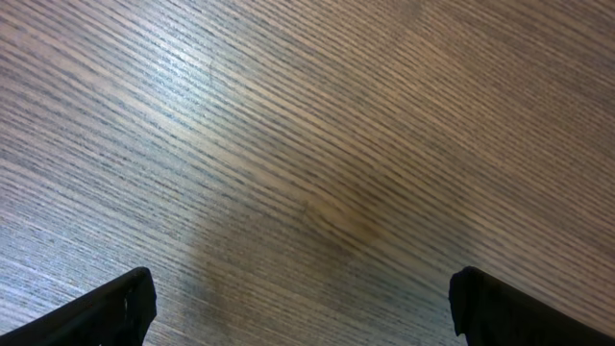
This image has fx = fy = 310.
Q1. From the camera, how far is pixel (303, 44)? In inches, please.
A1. 4.8 inches

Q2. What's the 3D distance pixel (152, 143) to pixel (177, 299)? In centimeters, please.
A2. 6.0 centimeters

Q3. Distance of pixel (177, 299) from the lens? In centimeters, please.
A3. 11.9 centimeters

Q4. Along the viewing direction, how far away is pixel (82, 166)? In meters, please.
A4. 0.115 meters

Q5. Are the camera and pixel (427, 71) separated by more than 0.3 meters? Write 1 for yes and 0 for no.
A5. 0

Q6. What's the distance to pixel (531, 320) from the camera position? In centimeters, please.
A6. 6.5 centimeters

